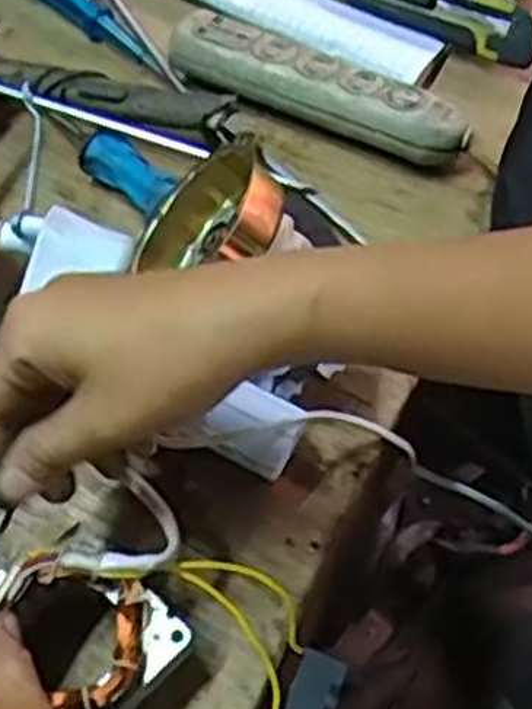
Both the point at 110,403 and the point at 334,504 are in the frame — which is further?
the point at 334,504

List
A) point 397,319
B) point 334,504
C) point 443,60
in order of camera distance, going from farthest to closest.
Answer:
1. point 443,60
2. point 334,504
3. point 397,319

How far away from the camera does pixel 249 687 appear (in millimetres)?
431

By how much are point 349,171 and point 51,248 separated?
185mm

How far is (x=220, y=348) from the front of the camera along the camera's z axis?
0.33 meters

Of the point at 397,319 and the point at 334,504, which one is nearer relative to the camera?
the point at 397,319

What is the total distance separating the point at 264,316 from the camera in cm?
32.7

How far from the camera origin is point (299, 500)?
46.9 centimetres

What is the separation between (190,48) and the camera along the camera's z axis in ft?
1.85

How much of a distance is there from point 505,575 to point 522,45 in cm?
38.7

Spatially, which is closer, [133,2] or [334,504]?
[334,504]

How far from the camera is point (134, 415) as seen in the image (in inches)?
13.38

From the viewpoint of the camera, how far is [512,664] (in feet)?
2.28

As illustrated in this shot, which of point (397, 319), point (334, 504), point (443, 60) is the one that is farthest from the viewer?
point (443, 60)

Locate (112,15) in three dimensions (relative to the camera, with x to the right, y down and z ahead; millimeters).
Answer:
(-92, -205, 601)

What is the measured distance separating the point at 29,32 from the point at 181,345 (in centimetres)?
36.3

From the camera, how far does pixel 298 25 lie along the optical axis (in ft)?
1.97

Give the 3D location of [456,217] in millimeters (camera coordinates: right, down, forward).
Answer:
(107, -77, 550)

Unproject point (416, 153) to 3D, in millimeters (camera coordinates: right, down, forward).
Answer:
(83, -111, 543)

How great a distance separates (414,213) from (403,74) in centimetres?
9.3

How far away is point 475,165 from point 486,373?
23.5 centimetres

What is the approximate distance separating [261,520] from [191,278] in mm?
154

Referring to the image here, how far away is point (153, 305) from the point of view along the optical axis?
339mm
